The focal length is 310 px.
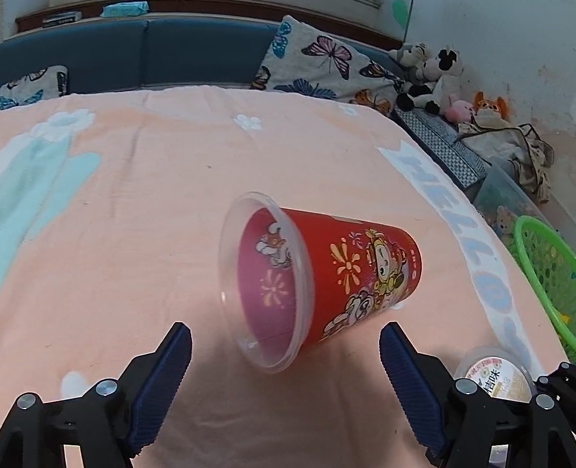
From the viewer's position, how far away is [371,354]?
18.5 cm

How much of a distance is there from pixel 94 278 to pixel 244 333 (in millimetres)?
109

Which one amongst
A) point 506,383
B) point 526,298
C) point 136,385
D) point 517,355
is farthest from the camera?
point 526,298

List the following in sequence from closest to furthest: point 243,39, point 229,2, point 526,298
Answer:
point 526,298
point 243,39
point 229,2

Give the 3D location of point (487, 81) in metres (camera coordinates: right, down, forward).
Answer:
(0.858, -0.669, 0.984)

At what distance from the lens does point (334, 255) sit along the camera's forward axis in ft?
0.448

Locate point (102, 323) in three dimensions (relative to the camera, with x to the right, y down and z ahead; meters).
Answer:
(-0.113, 0.054, 0.155)

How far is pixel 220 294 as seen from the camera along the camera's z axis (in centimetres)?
19.2

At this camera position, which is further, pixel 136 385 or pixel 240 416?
pixel 240 416

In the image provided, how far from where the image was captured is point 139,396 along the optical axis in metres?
0.068

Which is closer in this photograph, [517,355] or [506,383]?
[506,383]

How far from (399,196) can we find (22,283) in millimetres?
377

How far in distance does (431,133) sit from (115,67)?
1.257 meters

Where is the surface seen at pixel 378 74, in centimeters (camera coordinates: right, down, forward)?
(38.2, -67.4, 111.5)

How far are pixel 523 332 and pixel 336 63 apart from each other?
1100 millimetres

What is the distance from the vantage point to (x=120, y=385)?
71mm

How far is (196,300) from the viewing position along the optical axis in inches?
7.25

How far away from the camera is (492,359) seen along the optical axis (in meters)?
0.131

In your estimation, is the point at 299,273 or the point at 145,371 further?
the point at 299,273

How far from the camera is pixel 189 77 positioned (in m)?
0.998

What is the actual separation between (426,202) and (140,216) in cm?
31.4

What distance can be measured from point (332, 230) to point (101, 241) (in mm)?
167

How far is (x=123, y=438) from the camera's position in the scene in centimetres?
5.4
